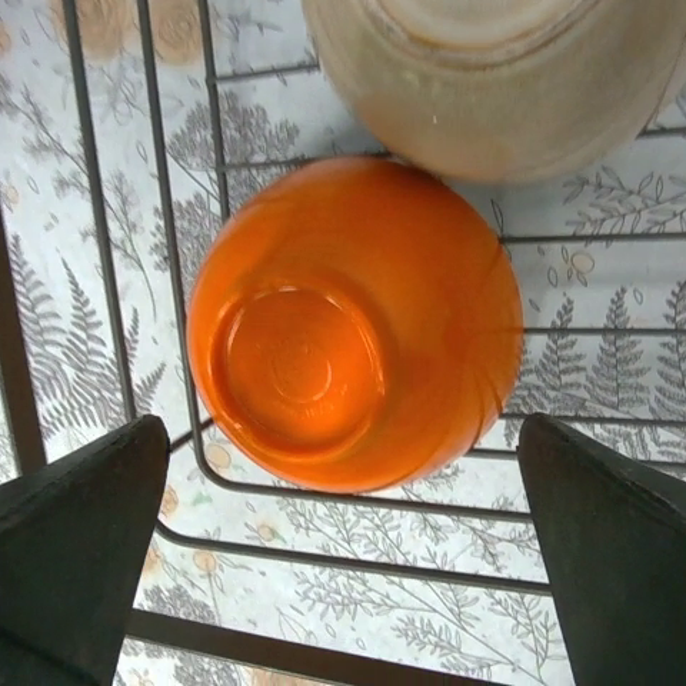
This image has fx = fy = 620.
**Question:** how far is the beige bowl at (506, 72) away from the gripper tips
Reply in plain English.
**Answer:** Roughly 8.8 cm.

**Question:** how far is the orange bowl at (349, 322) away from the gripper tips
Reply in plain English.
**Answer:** Roughly 2.9 cm.

